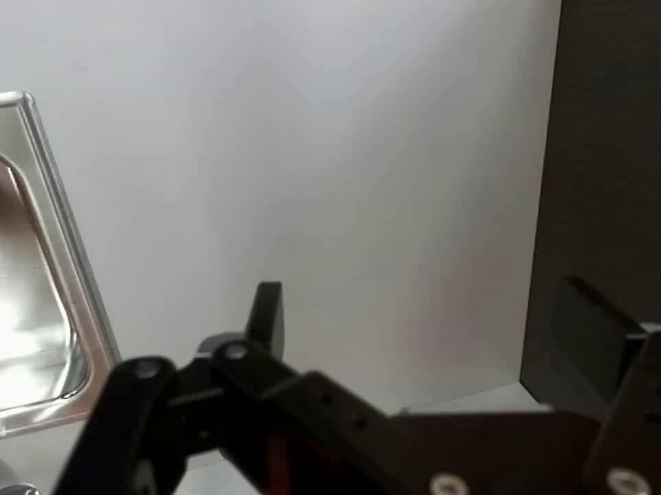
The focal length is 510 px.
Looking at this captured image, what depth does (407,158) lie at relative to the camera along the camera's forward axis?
1.818 feet

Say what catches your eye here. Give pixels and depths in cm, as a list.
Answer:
- dark panel (656, 137): 47.0 cm
- sink (53, 227): 48.3 cm

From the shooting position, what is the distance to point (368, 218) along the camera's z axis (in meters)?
0.572

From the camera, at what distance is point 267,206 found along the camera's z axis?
21.05 inches

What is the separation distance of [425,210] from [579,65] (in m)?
0.216

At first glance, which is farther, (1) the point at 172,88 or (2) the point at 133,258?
(2) the point at 133,258

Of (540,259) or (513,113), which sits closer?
(513,113)

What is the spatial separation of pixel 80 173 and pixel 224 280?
0.592ft

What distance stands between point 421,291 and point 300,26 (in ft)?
1.117

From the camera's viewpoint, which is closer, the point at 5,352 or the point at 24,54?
the point at 24,54

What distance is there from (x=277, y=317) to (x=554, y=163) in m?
0.545

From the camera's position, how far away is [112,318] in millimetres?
542

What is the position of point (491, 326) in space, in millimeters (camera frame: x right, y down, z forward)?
(219, 108, 693)

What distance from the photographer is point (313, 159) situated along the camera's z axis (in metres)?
0.526

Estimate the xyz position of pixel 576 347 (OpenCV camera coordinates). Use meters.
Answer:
(0.071, 0.029, 0.148)

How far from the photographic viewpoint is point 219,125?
1.599 feet

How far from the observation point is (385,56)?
0.502 meters

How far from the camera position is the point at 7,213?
560 millimetres
